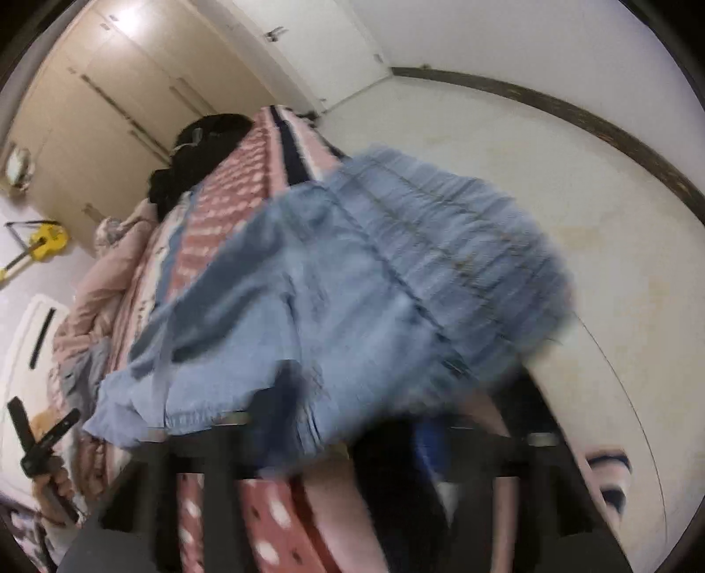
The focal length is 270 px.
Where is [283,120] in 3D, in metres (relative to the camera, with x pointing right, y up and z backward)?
(-0.172, 0.503, -0.633)

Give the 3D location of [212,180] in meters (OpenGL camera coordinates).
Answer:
(-0.395, 0.355, -0.689)

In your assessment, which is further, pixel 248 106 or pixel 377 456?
pixel 248 106

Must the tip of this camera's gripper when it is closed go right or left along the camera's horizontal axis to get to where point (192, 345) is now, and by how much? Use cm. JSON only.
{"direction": "left", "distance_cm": 13.8}

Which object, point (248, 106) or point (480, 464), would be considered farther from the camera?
point (248, 106)

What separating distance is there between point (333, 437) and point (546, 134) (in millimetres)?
1369

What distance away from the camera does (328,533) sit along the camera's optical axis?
9.6 centimetres

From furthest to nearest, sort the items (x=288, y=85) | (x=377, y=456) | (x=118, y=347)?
(x=288, y=85) → (x=118, y=347) → (x=377, y=456)

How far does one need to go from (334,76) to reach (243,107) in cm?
104.2

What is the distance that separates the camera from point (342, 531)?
9.5 cm

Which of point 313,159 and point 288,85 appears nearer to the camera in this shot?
point 313,159

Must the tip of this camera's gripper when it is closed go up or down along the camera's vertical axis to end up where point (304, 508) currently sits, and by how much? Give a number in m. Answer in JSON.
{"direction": "down", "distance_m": 0.070}

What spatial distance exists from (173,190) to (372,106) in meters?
1.666

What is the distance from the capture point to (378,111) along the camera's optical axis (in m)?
1.641

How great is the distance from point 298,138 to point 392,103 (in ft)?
5.507

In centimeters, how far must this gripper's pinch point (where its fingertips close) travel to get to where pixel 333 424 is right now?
3.1

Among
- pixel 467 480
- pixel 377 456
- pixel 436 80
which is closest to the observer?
pixel 467 480

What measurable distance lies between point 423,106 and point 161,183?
1.573m

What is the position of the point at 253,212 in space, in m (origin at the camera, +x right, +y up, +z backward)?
(-0.127, 0.120, -0.349)

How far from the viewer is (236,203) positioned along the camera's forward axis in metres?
0.418

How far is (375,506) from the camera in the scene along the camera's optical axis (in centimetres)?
9.5

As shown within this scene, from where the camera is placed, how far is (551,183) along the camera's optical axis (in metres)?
0.697

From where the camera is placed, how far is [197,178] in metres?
0.817

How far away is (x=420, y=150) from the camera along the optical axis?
1.157 metres

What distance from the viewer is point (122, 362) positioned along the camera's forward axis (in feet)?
1.540

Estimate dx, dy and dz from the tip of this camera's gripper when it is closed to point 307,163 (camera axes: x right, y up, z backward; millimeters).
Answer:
(-55, 231, -225)

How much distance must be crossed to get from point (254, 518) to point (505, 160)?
1.231m
